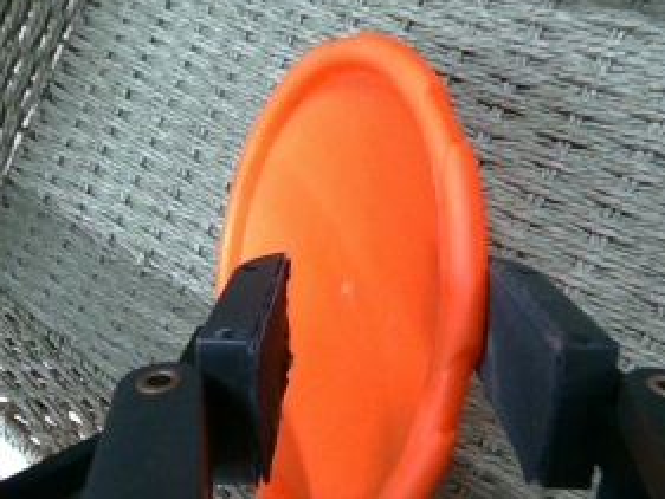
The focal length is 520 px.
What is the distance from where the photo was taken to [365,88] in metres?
0.161

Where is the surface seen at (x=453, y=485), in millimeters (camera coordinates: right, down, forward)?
(43, 84, 180)

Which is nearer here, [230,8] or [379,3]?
[379,3]

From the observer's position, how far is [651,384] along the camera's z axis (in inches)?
2.61

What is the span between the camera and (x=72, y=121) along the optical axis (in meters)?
0.279

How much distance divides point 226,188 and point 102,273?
0.081 meters

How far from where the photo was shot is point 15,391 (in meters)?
0.198

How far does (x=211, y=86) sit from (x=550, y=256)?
0.556 ft

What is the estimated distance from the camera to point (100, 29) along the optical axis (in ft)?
0.917

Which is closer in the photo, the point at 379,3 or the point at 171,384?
the point at 171,384

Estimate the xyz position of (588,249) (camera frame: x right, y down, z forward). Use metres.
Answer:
(0.086, 0.000, 0.173)

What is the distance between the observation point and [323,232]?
176 mm

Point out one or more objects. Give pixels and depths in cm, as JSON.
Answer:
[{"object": "orange plate", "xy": [363, 266], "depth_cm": 16.1}]

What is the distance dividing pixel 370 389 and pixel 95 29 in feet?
0.829

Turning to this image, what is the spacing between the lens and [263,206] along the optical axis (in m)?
0.200

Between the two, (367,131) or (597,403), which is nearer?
(597,403)

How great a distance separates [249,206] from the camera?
0.671 feet

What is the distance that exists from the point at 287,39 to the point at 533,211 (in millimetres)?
132
